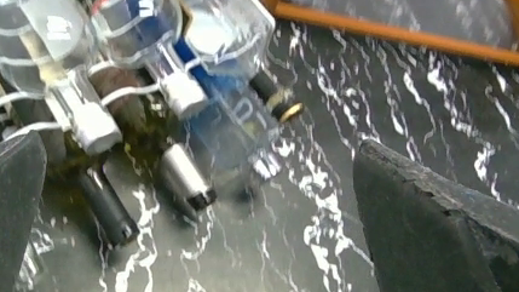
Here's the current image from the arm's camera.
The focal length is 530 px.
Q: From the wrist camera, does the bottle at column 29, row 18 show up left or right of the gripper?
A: Left.
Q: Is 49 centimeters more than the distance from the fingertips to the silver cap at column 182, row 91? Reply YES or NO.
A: YES.
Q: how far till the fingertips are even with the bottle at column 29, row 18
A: 0.245 meters.
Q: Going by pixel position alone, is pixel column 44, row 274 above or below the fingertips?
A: Below.
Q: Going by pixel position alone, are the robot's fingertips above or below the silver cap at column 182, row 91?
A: Below.
